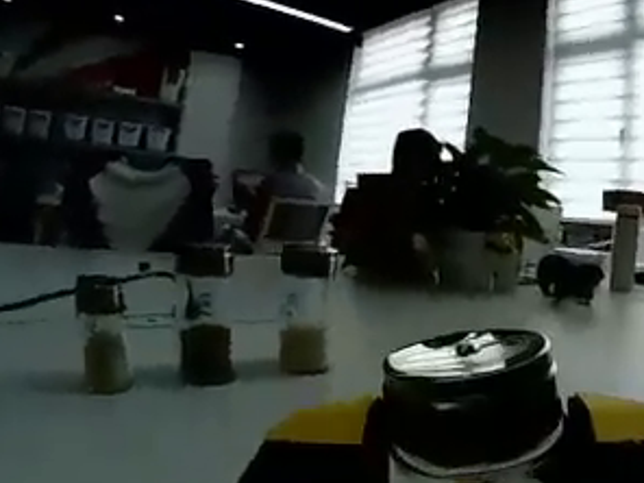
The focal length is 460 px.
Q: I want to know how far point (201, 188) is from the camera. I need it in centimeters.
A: 123.9
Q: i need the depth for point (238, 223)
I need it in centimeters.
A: 285.0
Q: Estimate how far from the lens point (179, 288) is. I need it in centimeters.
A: 38.9
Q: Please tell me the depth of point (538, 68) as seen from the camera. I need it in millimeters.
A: 2494
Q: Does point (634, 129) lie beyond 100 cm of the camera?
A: Yes.
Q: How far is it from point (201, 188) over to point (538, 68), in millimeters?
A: 2294
